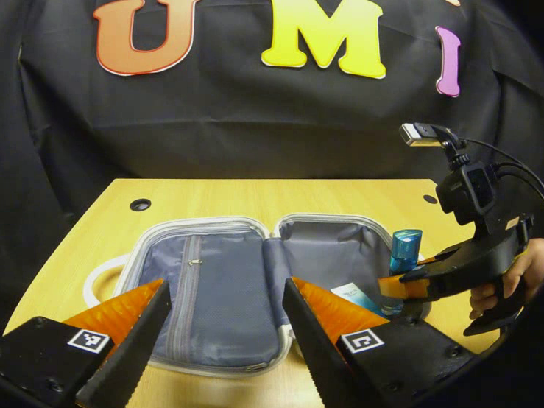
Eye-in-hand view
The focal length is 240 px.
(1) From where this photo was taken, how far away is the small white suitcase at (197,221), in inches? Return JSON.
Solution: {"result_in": 14.7}
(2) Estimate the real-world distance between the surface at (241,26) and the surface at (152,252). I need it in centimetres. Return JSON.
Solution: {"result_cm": 59.9}
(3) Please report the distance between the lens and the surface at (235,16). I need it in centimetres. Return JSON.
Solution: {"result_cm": 39.8}
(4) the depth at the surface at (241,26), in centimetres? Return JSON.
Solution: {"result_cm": 41.6}
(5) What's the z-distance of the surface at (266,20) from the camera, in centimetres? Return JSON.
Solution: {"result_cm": 41.3}
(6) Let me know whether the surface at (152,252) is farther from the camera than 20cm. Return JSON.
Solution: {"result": true}
